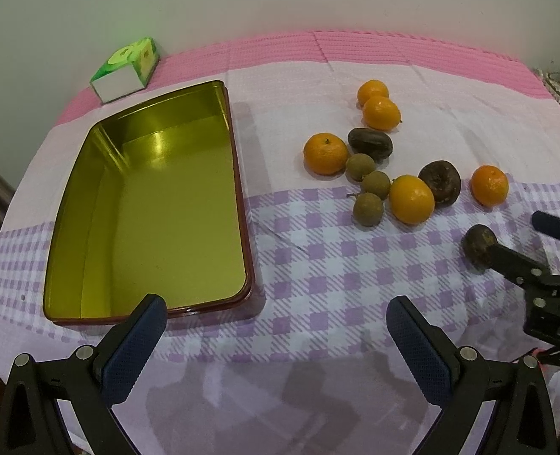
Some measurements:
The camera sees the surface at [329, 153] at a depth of 0.207m.
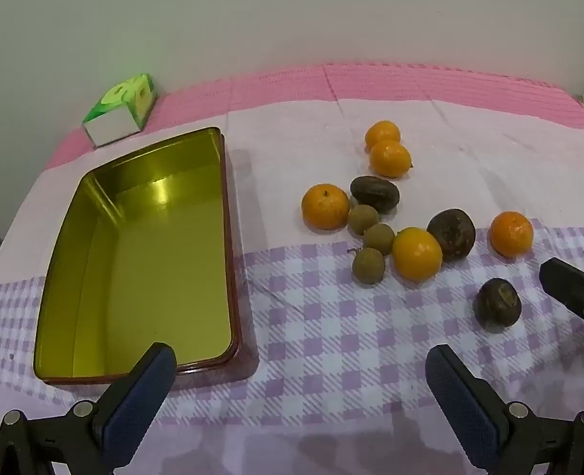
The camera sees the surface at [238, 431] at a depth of 0.157m.
